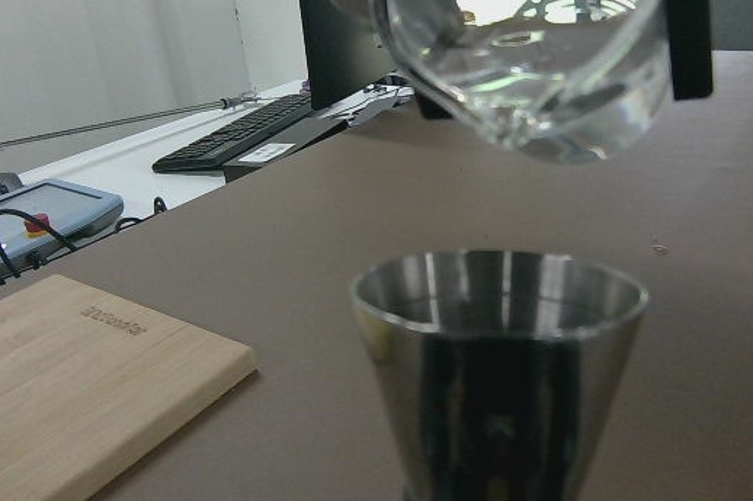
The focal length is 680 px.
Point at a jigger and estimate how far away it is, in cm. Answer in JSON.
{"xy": [500, 349], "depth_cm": 8.5}
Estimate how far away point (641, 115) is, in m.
0.128
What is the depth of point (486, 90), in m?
0.118
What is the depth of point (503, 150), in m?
0.796
